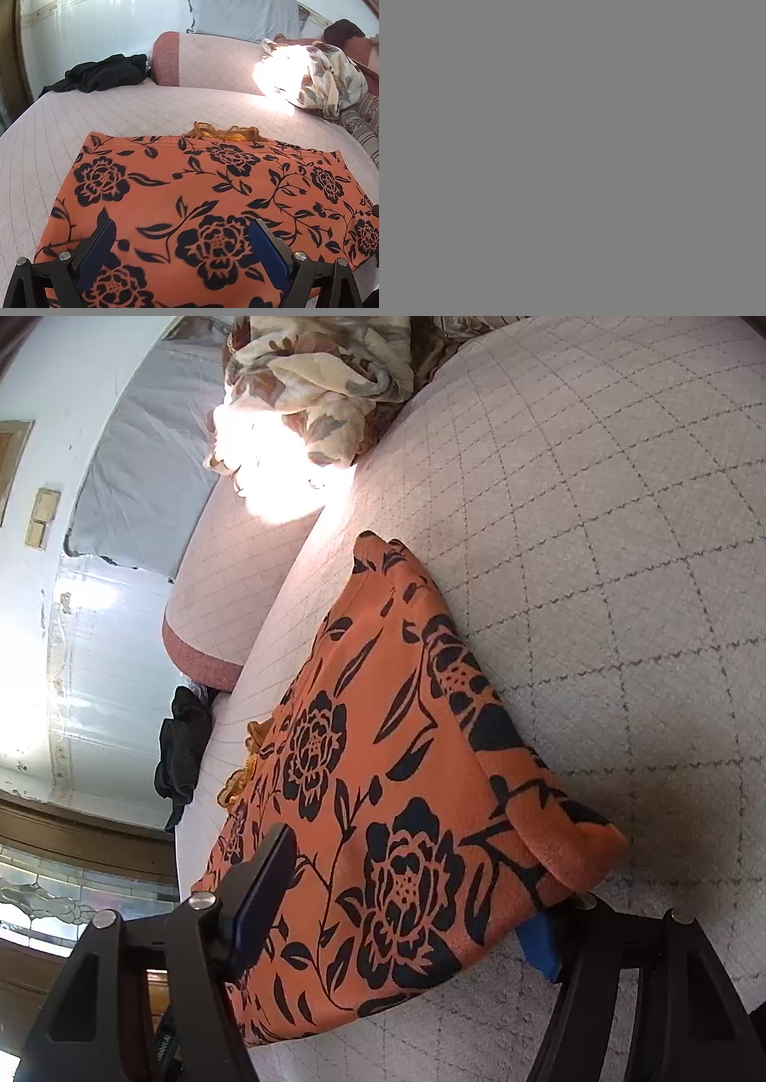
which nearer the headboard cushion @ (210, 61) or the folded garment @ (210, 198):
the folded garment
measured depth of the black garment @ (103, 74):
461 mm
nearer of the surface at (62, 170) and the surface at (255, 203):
the surface at (255, 203)
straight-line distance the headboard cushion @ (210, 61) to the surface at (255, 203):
552 mm
